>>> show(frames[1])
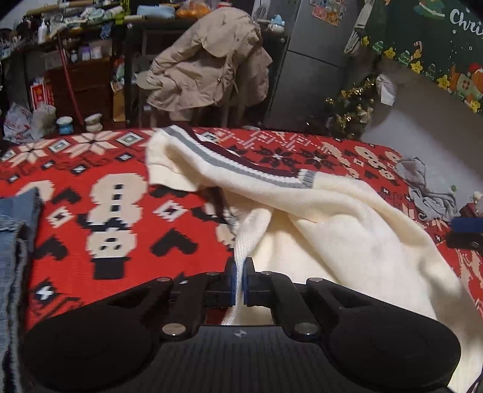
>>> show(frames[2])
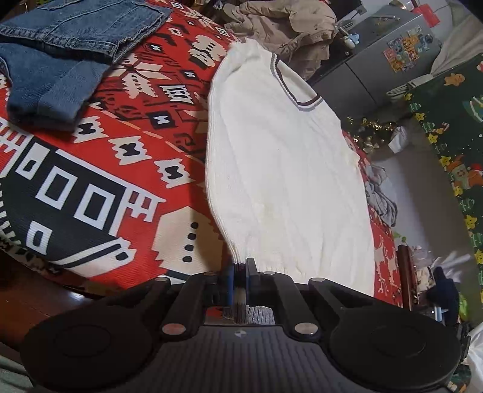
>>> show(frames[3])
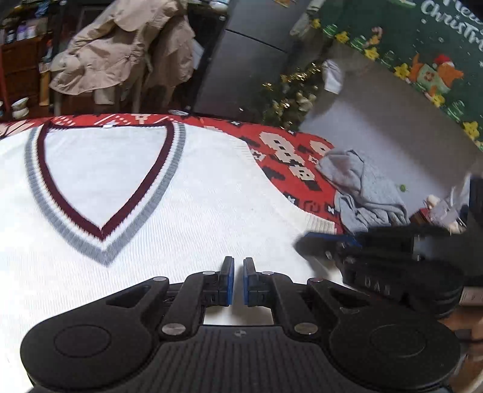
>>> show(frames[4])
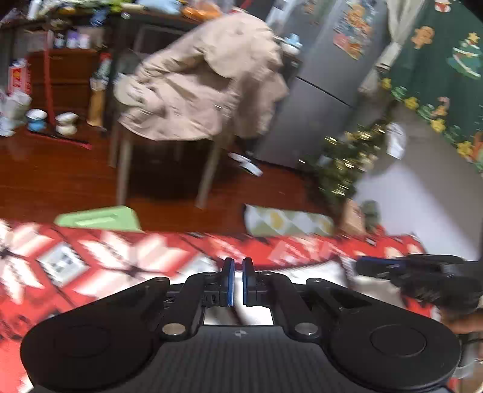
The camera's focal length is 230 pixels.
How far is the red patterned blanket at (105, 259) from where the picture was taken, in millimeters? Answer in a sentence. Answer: Its depth is about 158 mm.
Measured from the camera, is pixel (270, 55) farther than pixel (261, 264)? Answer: yes
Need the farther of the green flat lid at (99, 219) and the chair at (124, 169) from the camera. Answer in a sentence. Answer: The farther one is the chair.
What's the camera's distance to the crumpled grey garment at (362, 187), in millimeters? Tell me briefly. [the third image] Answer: About 294 mm from the camera.
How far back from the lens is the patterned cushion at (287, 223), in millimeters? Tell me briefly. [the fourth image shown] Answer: 1086 mm.
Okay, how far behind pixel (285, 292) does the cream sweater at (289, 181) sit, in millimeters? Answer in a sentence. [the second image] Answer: The cream sweater at (289, 181) sits 201 mm further back.
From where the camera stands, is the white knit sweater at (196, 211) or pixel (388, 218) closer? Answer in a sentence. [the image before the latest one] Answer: That would be the white knit sweater at (196, 211).
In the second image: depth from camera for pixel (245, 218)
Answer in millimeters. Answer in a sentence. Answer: The depth is 172 mm.
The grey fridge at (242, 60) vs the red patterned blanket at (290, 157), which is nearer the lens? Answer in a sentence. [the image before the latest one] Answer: The red patterned blanket is the nearer one.
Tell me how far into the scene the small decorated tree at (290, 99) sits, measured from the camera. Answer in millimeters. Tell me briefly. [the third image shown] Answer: Roughly 1182 mm from the viewpoint.
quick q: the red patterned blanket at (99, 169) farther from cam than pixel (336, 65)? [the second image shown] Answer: no
